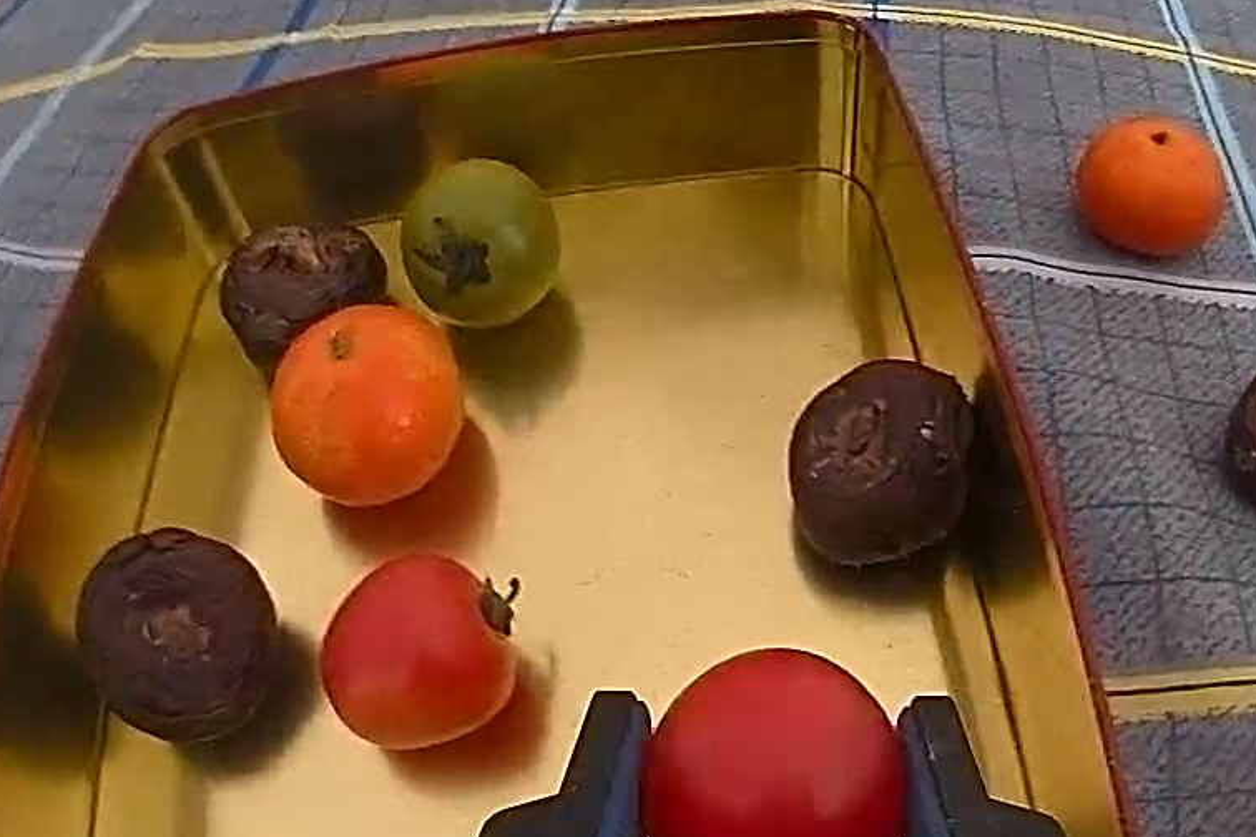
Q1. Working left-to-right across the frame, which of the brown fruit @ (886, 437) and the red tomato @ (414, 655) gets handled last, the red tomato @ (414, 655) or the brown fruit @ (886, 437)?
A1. the brown fruit

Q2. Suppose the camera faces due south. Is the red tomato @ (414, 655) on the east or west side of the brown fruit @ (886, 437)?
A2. east

